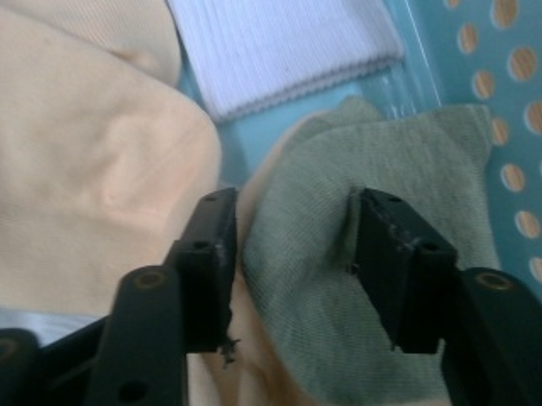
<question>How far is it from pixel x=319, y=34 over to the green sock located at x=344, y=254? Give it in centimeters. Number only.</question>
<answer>8</answer>
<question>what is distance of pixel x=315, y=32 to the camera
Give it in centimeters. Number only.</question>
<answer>12</answer>
